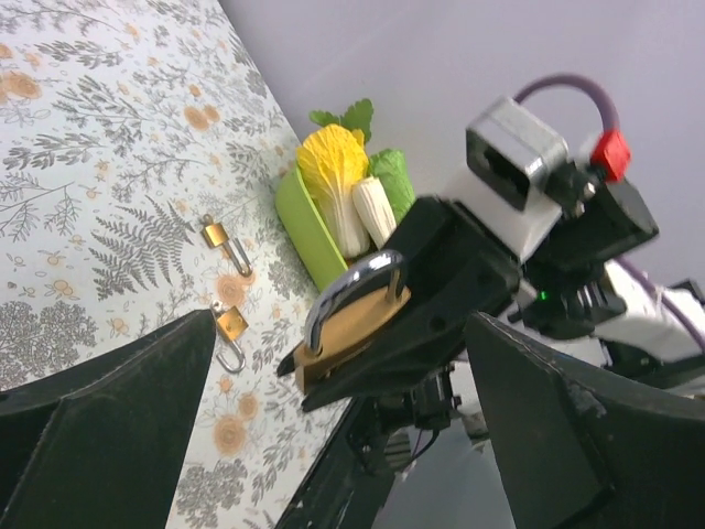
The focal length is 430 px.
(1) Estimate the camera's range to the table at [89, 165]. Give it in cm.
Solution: About 45.2 centimetres.
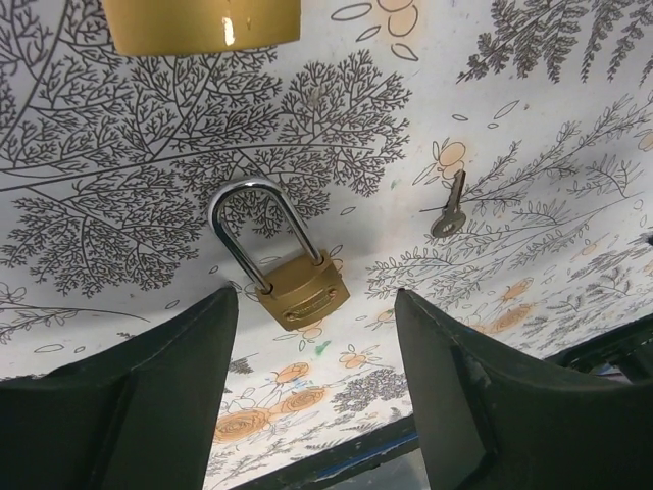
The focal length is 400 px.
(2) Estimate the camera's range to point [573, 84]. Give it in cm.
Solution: About 13.4 centimetres.
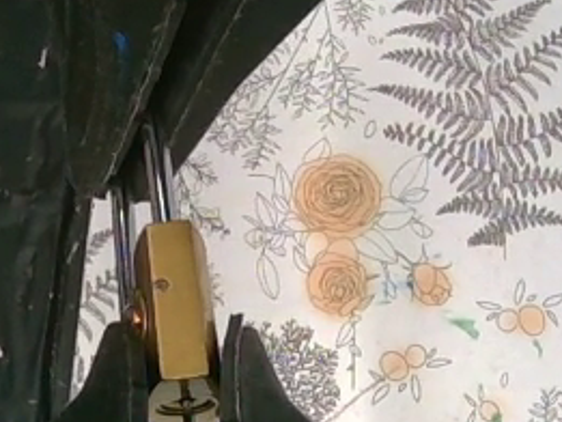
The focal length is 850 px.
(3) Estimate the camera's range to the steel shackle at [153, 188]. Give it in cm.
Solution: About 14.6 centimetres.
